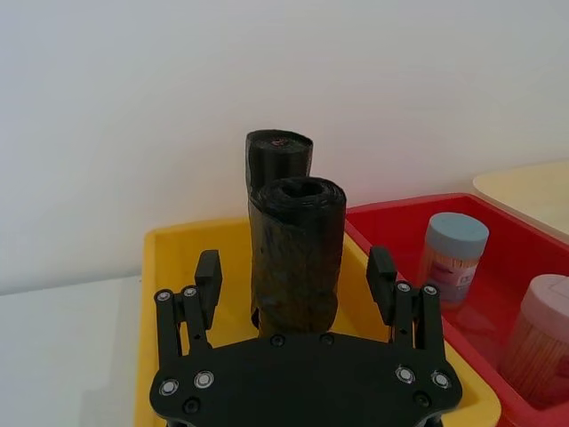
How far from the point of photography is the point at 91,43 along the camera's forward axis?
264 millimetres

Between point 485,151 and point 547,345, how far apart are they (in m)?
0.293

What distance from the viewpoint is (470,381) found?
7.36 inches

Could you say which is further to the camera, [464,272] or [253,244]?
[464,272]

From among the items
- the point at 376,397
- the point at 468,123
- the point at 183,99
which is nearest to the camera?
the point at 376,397

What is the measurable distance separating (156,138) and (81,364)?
200mm

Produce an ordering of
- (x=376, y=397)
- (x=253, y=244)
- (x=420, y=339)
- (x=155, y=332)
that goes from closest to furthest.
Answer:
(x=376, y=397) < (x=420, y=339) < (x=253, y=244) < (x=155, y=332)

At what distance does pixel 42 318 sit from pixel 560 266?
47.7 cm

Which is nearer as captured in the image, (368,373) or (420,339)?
(368,373)

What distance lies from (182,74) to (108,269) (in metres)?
0.218

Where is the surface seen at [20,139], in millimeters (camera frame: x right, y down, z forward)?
(-215, -61, 282)

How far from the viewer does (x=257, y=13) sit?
29.3 centimetres

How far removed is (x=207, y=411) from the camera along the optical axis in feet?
0.332

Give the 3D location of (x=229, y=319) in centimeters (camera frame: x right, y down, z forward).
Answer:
(-5.0, 9.8, 32.6)

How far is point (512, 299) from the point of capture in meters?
0.349

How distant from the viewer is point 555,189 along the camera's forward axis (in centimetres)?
49.7

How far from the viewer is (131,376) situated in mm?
275

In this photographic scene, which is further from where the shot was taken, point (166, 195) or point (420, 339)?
point (166, 195)

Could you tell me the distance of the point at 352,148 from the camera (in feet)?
1.258

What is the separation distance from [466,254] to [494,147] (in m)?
0.229

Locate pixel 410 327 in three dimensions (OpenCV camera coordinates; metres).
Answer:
(0.051, 0.046, 0.140)

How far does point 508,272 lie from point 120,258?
408 mm

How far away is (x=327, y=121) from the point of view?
0.360 metres
